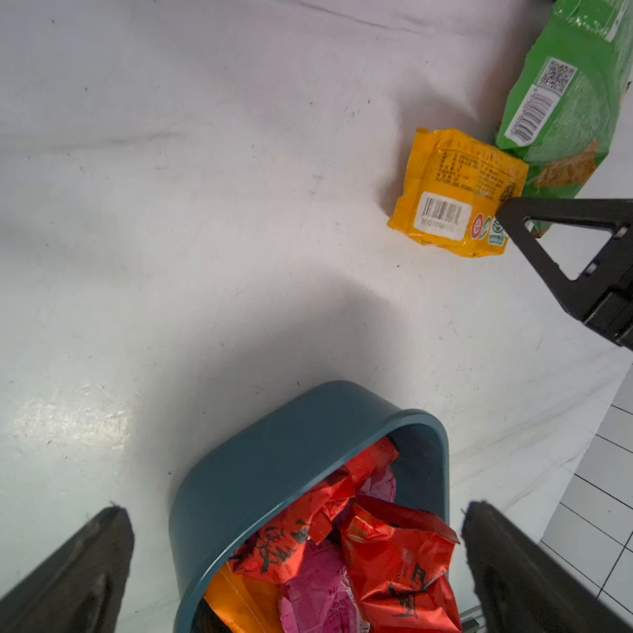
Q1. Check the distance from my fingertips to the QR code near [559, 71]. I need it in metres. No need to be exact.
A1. 0.26 m

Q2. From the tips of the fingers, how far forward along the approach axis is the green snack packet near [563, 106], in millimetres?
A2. 171 mm

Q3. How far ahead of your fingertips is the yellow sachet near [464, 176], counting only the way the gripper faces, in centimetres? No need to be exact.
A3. 15 cm

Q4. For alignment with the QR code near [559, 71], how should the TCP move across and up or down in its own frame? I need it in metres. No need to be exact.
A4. Right by 0.16 m / up by 0.11 m

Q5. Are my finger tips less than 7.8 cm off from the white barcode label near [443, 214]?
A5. No

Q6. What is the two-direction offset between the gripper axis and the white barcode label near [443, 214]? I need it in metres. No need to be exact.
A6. Right by 0.09 m / up by 0.04 m

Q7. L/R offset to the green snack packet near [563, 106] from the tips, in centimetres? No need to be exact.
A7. Right by 16 cm

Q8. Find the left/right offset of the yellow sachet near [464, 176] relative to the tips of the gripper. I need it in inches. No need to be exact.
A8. Right by 4 in

